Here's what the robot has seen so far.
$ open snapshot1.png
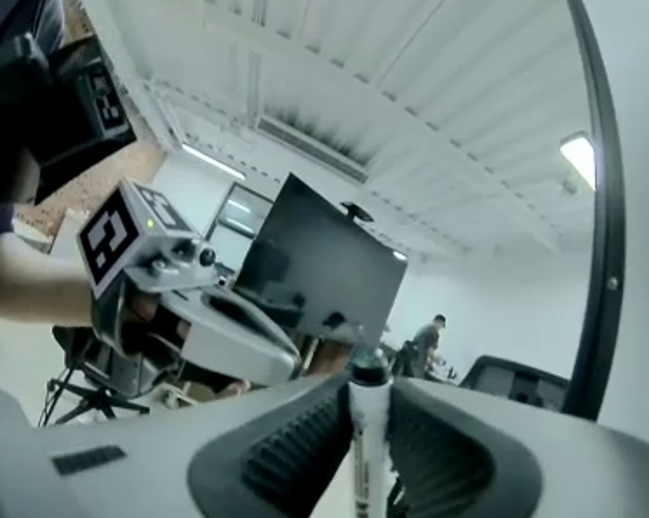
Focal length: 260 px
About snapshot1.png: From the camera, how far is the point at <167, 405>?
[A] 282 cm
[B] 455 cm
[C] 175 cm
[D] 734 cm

C

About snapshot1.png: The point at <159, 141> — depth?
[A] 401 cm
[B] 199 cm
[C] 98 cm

A

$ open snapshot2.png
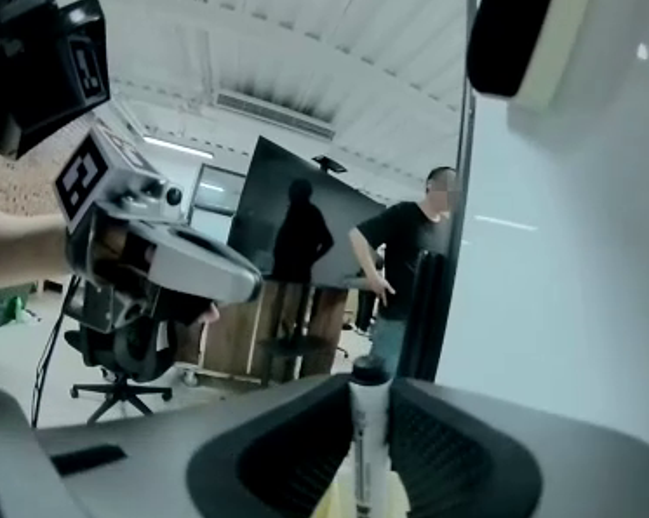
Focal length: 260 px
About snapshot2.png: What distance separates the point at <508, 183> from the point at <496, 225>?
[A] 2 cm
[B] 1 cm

A

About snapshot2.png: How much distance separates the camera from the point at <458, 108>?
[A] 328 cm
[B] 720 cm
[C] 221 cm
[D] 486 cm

C

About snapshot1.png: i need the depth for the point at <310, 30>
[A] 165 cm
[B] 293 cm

A

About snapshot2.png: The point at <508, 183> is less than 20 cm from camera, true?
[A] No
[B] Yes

B

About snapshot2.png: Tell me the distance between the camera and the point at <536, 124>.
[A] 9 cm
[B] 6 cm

A

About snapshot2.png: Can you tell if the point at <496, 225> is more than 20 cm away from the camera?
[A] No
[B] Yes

A

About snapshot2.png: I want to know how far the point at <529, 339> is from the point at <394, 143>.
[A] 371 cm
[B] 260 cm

A

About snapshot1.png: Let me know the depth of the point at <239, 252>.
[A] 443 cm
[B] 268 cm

A

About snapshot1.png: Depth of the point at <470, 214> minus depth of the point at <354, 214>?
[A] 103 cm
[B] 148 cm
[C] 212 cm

B

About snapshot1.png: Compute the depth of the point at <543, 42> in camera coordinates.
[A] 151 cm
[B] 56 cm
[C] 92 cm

C

